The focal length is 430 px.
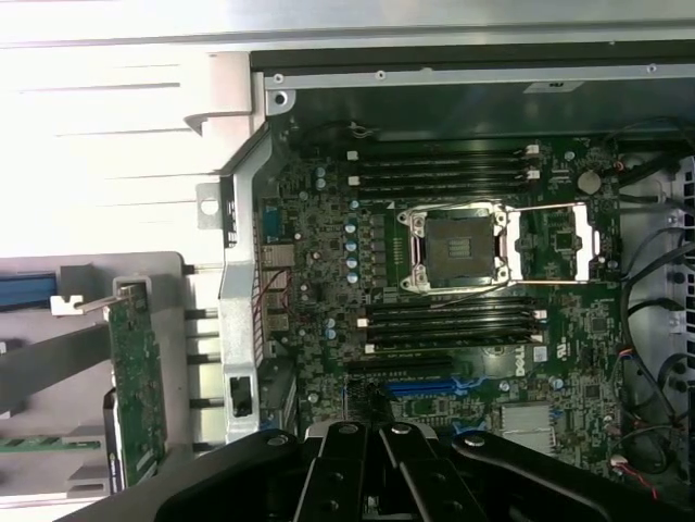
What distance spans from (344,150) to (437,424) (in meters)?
0.244

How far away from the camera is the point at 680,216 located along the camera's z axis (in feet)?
1.224

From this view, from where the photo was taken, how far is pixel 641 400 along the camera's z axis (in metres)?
0.373

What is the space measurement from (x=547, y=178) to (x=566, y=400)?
0.631 feet

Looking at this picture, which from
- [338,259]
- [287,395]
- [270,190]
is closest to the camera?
[287,395]

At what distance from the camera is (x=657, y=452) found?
0.366 metres

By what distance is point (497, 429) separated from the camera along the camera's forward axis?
36.6 cm

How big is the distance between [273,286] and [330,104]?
0.147 meters

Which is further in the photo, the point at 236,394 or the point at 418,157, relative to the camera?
the point at 418,157

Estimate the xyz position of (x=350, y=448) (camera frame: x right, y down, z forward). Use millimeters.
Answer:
(1, 42, 99)

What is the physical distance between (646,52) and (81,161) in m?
0.414

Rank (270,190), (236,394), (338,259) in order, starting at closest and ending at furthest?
(236,394)
(270,190)
(338,259)

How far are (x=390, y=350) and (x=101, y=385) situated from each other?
0.831ft

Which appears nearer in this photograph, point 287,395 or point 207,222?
point 207,222

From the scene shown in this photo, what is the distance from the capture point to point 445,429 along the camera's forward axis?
36.6 centimetres

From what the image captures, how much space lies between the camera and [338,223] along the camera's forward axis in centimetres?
35.7

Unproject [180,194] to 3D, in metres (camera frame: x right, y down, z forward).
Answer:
(-0.145, -0.063, 0.373)

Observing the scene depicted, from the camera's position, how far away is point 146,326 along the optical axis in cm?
33.3

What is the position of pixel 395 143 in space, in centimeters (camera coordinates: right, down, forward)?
(4.1, -10.2, 35.4)

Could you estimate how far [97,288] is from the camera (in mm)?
368

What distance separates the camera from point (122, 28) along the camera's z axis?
0.366m

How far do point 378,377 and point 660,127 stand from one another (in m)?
0.308

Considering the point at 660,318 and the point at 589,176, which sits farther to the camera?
the point at 660,318
